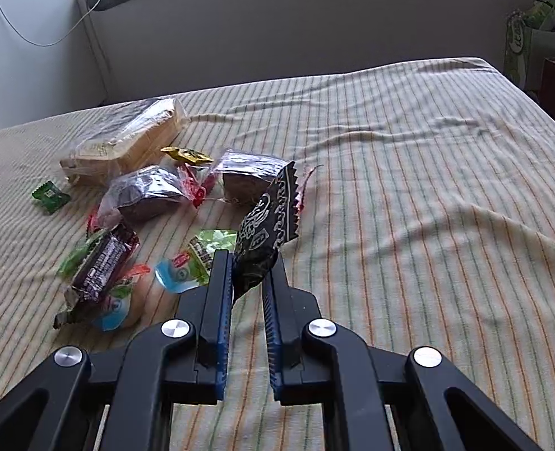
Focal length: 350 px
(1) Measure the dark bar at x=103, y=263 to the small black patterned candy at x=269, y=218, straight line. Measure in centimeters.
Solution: Approximately 12.3 cm
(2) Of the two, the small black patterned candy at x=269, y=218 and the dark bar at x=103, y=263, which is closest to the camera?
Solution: The small black patterned candy
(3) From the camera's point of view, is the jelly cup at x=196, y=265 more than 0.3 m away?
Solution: No
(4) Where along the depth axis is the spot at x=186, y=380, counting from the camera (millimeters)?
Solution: Approximately 66 mm
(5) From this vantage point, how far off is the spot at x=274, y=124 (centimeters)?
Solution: Approximately 31.1 cm
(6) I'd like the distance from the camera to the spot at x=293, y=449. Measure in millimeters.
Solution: Approximately 118 mm
